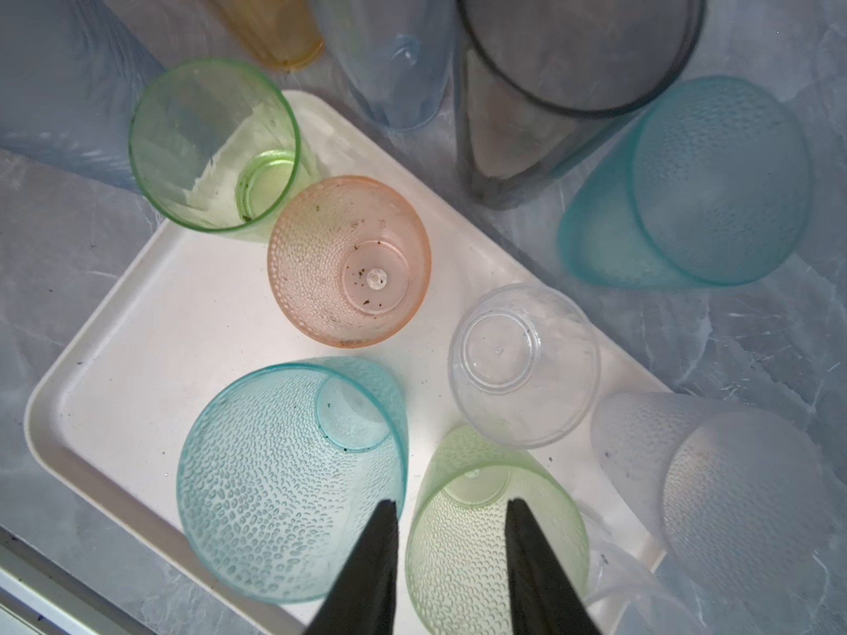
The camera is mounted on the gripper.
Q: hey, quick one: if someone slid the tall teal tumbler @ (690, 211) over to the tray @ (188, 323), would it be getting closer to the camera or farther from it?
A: Farther.
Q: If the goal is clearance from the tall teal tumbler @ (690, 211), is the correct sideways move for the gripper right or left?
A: Left.
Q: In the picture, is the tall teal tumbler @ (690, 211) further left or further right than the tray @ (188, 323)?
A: Right.
